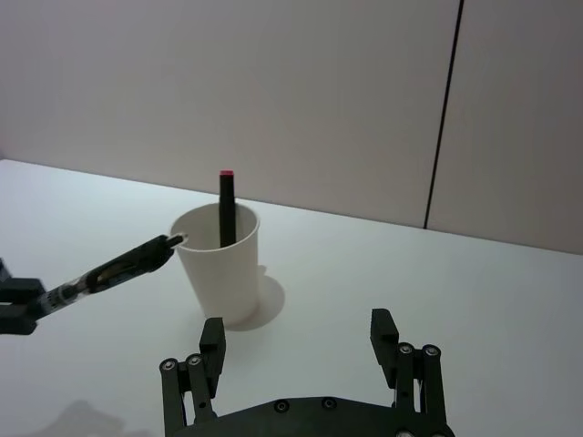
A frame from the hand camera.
Between the spot at [173, 58] and the pen holder @ [221, 265], the one that lies farther from the camera is the spot at [173, 58].
In this photo, of the spot at [562, 208] and the spot at [19, 304], the one closer to the camera is the spot at [19, 304].
Relative to the camera, the spot at [334, 163] sits at a depth of 19.7 inches.
From where the picture was taken, the spot at [418, 264] is about 16.9 inches away.
